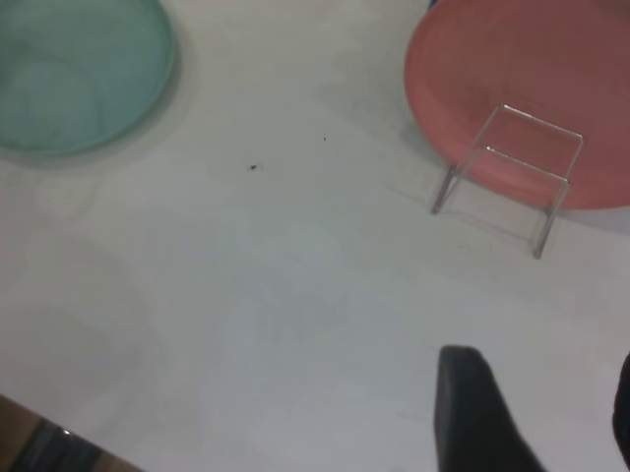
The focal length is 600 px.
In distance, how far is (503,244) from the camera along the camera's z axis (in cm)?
47.3

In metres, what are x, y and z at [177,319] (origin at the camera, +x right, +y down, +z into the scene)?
(-0.101, 0.060, 0.457)

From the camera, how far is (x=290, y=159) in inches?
20.08

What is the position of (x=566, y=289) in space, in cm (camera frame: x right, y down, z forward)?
(19.4, 3.7, 45.7)

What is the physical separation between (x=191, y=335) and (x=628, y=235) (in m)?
0.347

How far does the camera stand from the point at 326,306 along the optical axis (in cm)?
45.7

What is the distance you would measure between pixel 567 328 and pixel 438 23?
0.238m

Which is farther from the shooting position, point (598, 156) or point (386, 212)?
point (386, 212)

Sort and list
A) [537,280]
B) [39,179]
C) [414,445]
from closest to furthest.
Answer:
[414,445] → [537,280] → [39,179]

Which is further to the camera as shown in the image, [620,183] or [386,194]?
[386,194]

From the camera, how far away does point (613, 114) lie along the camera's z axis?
0.416m

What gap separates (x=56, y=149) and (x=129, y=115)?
0.068 m

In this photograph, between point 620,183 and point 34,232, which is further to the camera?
point 34,232

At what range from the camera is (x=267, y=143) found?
1.698 ft

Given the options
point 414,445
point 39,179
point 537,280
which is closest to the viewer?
point 414,445

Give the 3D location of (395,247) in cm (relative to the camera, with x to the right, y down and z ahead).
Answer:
(6.8, 0.5, 47.5)

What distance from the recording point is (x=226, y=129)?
0.525 m

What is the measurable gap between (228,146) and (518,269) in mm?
259

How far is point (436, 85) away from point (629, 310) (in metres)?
0.221

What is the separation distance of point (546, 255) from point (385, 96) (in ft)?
0.633

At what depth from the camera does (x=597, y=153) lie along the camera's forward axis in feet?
1.442

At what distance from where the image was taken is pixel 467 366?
0.375ft

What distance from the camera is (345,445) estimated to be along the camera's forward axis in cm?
41.7
